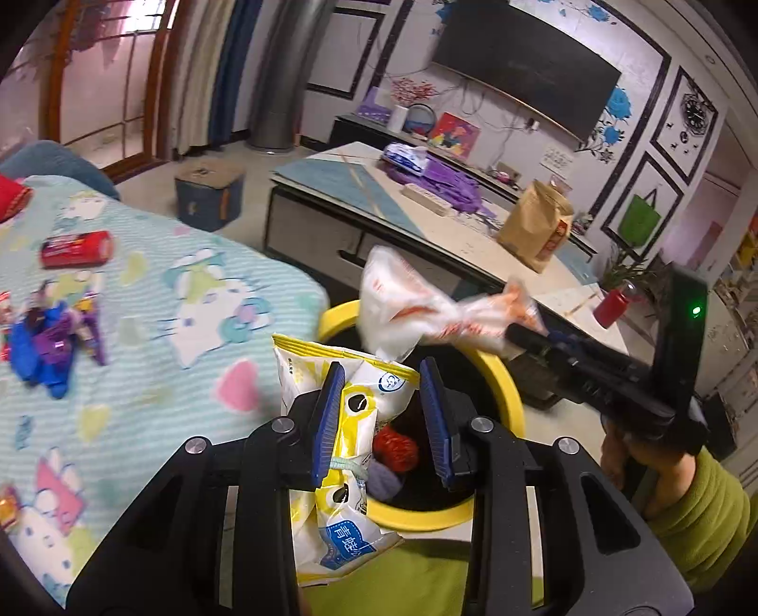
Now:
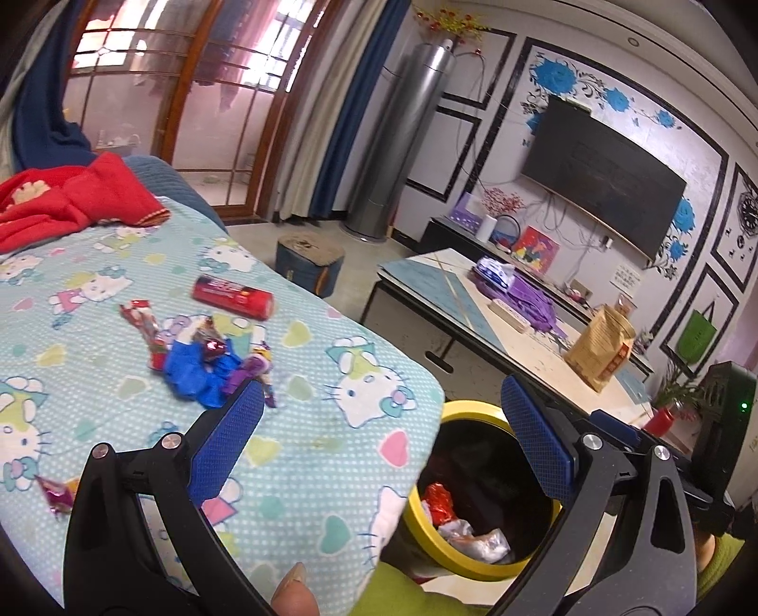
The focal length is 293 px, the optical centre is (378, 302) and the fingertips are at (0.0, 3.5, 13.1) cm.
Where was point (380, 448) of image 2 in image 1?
[217, 390]
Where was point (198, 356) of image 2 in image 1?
[28, 332]
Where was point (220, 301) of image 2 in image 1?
[60, 260]
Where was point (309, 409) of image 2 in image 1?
[139, 355]
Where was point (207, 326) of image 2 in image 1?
[39, 294]
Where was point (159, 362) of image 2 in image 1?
[6, 352]
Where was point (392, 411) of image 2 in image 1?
[236, 335]
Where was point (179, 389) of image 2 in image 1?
[19, 375]
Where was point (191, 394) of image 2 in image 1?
[29, 377]
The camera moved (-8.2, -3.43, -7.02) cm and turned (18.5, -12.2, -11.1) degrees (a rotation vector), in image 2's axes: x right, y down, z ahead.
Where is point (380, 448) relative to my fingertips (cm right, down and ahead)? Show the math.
Same point in image 1: (217, 390)
Lens distortion: too large to triangulate
Depth by eye ≈ 22.2 cm
Right of the camera ≈ 0.1 cm
Down from the camera ≈ 12.2 cm
From the fingertips = (right, down, depth) - fingertips = (0.1, 12.2, 22.2) - (0.0, 3.5, 13.1) = (0.1, 8.7, 9.1) cm
Between the fingers? no
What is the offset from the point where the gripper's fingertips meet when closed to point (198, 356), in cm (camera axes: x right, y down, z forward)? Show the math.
Same point in image 1: (28, 332)
Lens distortion: too large to triangulate
Depth by eye ≈ 20.2 cm
Right of the camera ≈ -14.7 cm
Down from the camera ≈ 4.4 cm
From the fingertips = (right, down, depth) - fingertips = (-14.7, 4.4, 20.2) - (0.0, 3.5, 13.1) = (-14.7, 0.9, 7.1) cm
Between the fingers? no
